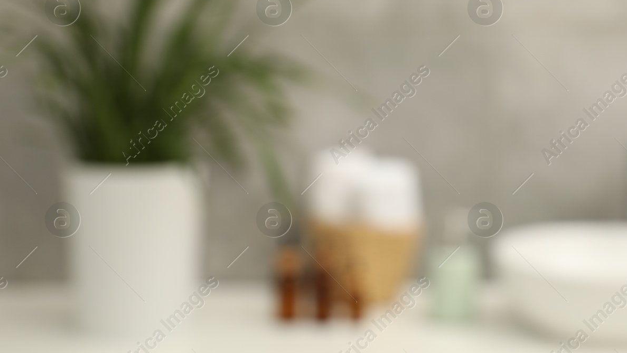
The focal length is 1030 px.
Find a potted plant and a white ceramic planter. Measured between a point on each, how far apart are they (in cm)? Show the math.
Potted plant: at (147, 117), depth ≈ 122.1 cm
White ceramic planter: at (134, 243), depth ≈ 120.9 cm
Gap across the image ≈ 14.9 cm
Depth gap = 122.1 - 120.9 = 1.2 cm
Total distance = √(gap across the image² + depth gap²) = √(14.9² + 1.2²) = 14.9 cm
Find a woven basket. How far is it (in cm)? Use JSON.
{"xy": [365, 259], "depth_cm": 131.5}
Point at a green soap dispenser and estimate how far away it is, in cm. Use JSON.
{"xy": [454, 269], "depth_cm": 128.6}
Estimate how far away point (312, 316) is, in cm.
129.1
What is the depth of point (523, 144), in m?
1.459
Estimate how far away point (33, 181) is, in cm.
140.7
